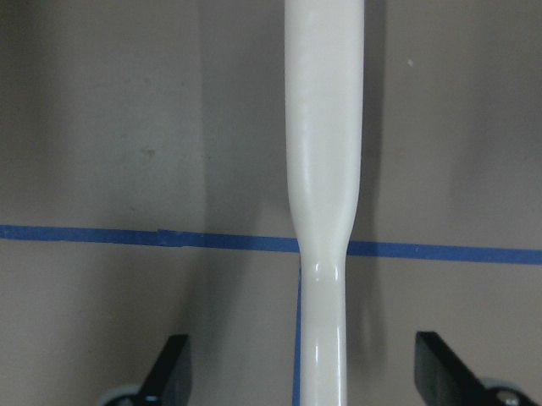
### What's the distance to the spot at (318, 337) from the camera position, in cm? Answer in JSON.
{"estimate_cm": 20.2}

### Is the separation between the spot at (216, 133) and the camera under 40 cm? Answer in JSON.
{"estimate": true}

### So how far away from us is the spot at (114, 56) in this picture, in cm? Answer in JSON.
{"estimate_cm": 25.1}

